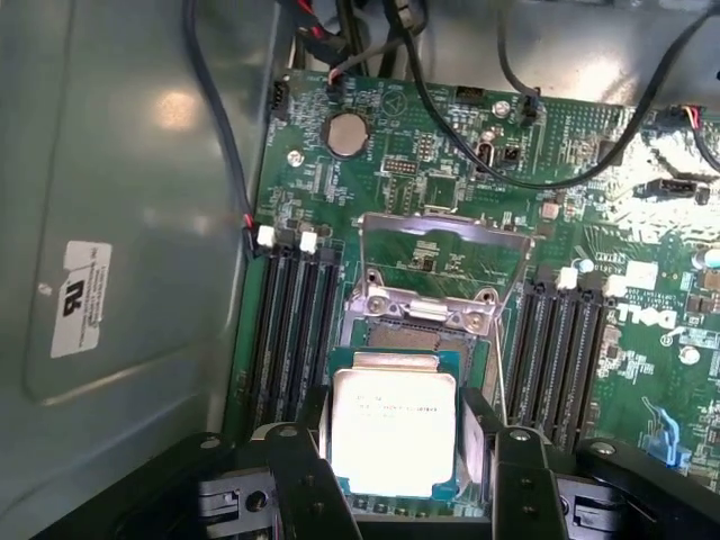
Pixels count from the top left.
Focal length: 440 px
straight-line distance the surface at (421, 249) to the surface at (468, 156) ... 4.8 centimetres.
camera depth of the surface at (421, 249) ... 21.3 centimetres.
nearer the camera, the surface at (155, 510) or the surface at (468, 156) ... The surface at (155, 510).
